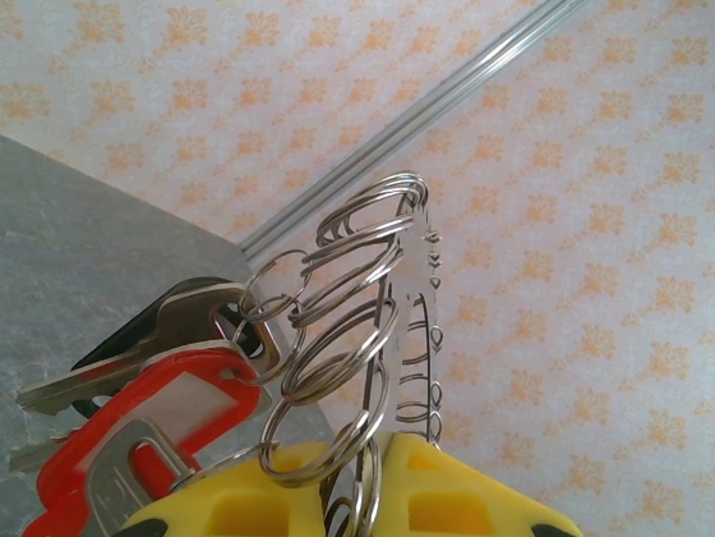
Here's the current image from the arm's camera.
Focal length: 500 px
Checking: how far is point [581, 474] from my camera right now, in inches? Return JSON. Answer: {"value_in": 27.8}
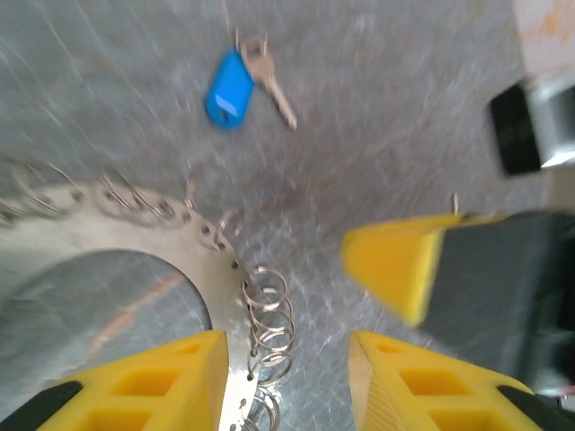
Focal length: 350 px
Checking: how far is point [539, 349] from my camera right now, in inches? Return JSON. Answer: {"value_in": 4.6}
